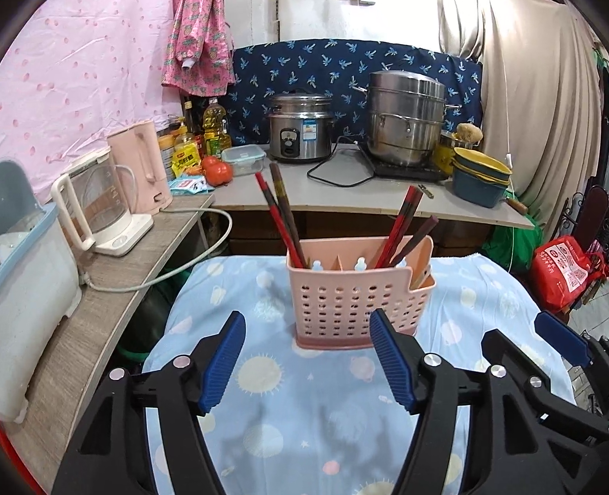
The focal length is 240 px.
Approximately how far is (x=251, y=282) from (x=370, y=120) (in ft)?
2.210

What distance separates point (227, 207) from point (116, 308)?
40.2 cm

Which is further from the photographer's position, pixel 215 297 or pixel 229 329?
pixel 215 297

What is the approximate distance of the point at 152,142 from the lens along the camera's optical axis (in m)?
0.427

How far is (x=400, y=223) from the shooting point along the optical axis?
279 millimetres

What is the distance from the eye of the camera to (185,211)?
21.46 inches

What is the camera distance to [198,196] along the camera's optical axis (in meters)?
0.613

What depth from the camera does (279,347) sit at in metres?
0.332

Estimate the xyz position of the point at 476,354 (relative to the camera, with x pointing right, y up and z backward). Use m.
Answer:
(0.273, -0.170, -0.282)

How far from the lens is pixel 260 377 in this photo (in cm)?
29.0

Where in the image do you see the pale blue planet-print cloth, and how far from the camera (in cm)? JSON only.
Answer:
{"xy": [286, 406], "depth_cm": 25.6}

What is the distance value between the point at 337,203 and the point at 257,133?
74.5 centimetres

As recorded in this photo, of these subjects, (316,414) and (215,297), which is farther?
(215,297)

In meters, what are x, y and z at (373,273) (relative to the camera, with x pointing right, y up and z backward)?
(0.073, -0.027, -0.245)

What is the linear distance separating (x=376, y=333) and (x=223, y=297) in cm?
33.2

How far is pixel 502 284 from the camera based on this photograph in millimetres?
364

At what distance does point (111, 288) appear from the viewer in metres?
0.327

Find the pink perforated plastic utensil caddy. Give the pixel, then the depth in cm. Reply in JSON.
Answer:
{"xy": [355, 305], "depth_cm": 28.1}

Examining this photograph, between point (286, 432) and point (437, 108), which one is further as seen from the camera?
point (437, 108)
